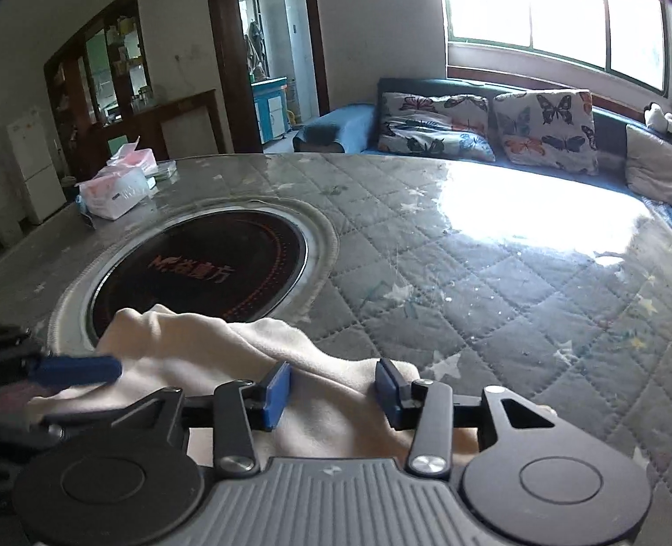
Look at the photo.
So how far away from us is the cream garment @ (226, 350) in this picture?
~16.5 cm
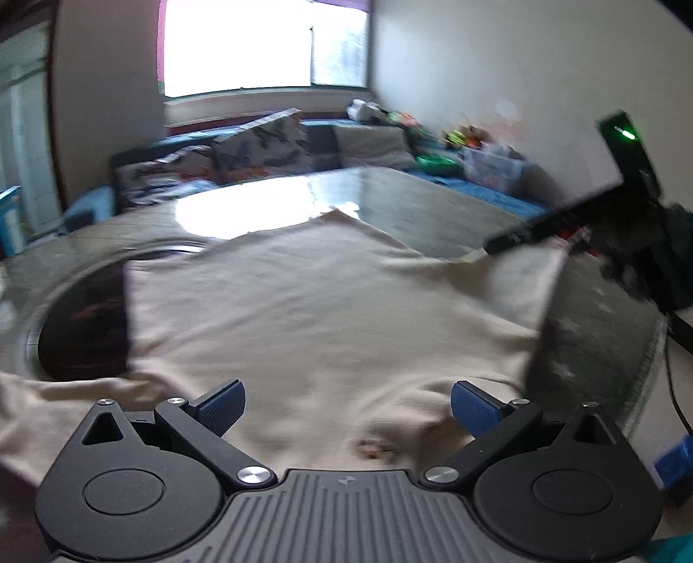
So how far away from us is the bench @ (415, 204) in this picture?
~50.1 cm
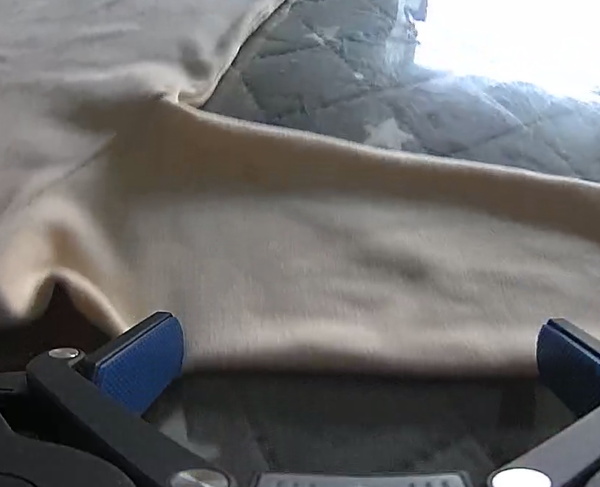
So how far away from us is the cream long-sleeved knit garment @ (225, 196) in this picture?
~20.8 cm
